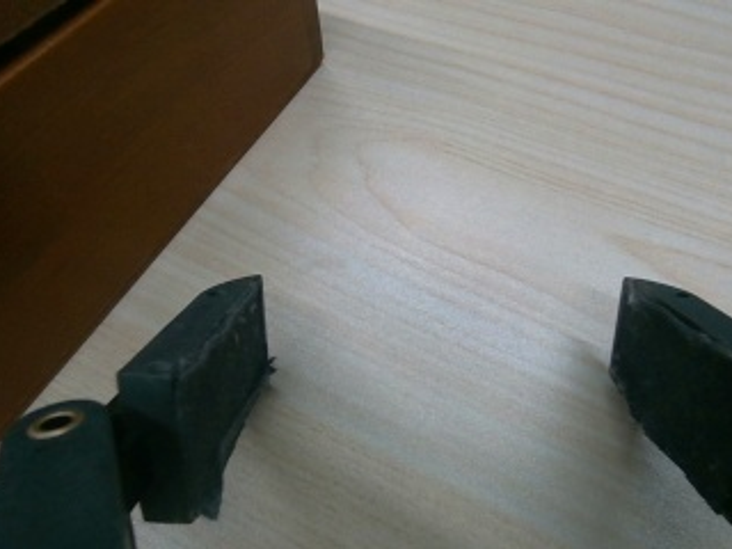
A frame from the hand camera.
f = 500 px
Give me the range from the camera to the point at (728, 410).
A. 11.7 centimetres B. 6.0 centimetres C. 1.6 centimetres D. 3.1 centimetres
B. 6.0 centimetres
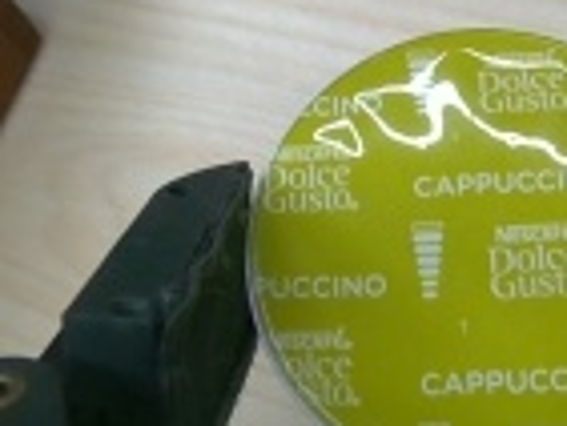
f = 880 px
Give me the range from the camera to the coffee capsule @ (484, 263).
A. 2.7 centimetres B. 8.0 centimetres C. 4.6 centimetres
B. 8.0 centimetres
